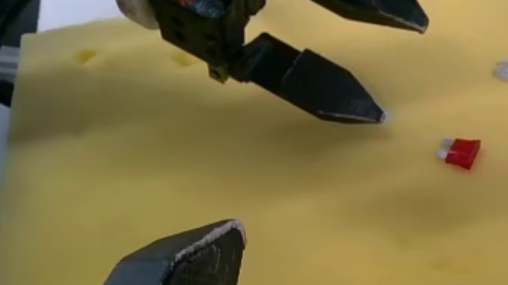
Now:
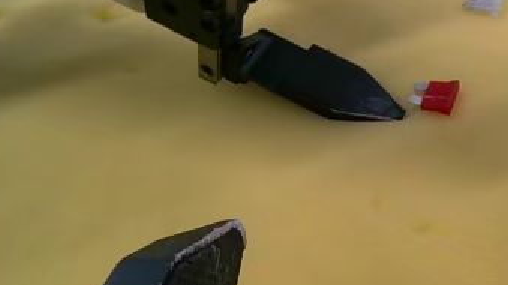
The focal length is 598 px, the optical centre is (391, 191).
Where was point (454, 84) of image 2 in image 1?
[476, 143]
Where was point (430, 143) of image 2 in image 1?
[451, 192]
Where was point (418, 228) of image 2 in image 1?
[433, 265]
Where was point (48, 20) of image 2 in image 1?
[136, 60]
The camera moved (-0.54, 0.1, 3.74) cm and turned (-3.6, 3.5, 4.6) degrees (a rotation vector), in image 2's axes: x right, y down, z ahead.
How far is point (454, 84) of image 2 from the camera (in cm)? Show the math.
In image 1: (476, 143)
Lens distortion: small
With the camera's turn undone = (476, 143) rotated by (3.6, -3.5, -4.6) degrees = (434, 100)
Shift in x = 434 - 454 = -20 px
Pixels from centre = 434 - 391 = 43 px
Depth = (focal length * move right - pixels from centre * move ahead) / shift = (598 * (-0.54) - 43 * 3.74) / (-20) = (-322.92 - 160.82) / (-20) = -483.74 / (-20) = 24.2 cm
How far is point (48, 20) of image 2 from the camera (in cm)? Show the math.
In image 1: (136, 60)
Lens distortion: small
With the camera's turn undone = (136, 60) rotated by (3.6, -3.5, -4.6) degrees = (76, 39)
Shift in x = 76 - 48 = 28 px
Pixels from centre = 76 - 391 = -315 px
Depth = (focal length * move right - pixels from centre * move ahead) / shift = (598 * (-0.54) - (-315) * 3.74) / 28 = (-322.92 - (-1178.1)) / 28 = 855.18 / 28 = 30.5 cm
